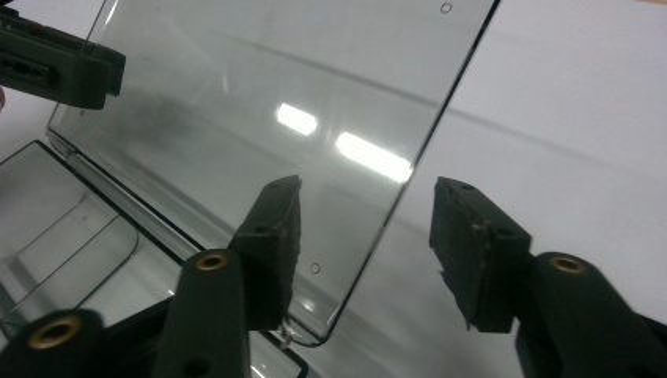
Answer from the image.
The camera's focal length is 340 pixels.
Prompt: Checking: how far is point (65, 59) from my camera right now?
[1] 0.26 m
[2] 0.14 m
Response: 2

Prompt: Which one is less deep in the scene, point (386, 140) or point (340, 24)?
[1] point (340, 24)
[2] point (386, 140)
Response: 2

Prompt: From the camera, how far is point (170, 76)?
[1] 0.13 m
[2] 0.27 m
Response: 2

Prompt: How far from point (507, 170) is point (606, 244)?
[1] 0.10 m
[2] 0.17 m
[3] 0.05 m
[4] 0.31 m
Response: 3

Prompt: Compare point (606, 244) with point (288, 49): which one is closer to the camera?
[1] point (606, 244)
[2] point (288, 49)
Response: 1

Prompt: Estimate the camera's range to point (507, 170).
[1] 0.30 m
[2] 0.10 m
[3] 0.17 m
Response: 3

